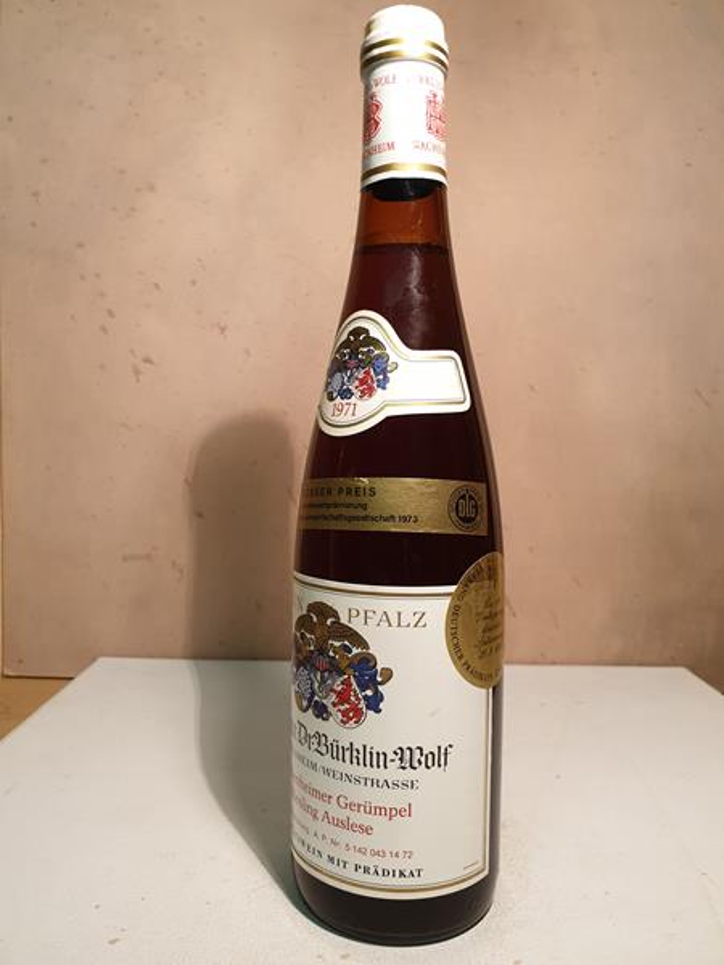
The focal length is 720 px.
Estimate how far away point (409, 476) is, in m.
0.229
